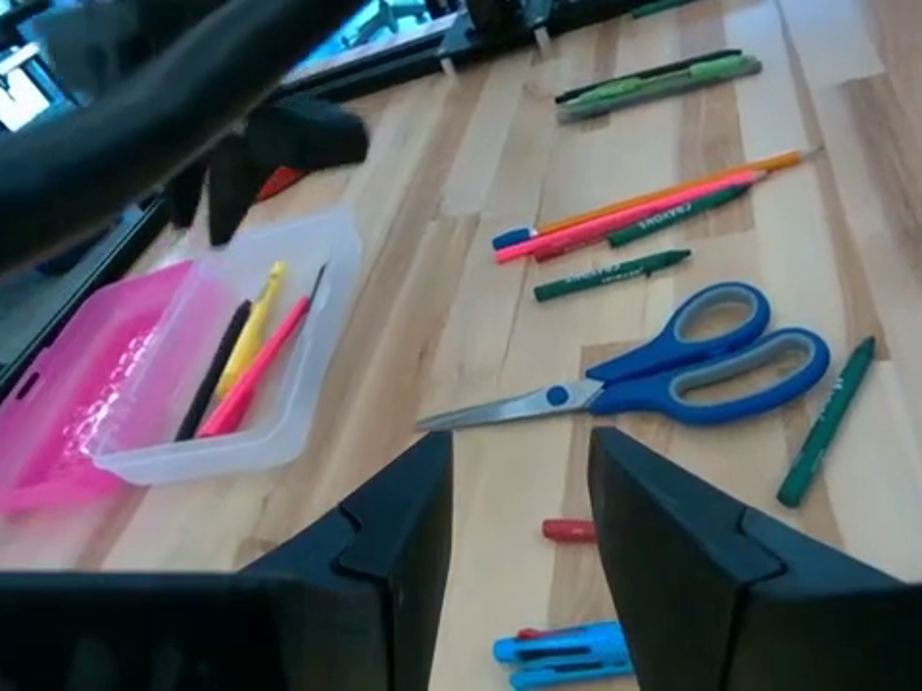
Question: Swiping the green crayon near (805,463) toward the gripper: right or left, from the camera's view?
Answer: Left

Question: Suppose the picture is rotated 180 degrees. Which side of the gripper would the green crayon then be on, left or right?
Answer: Left

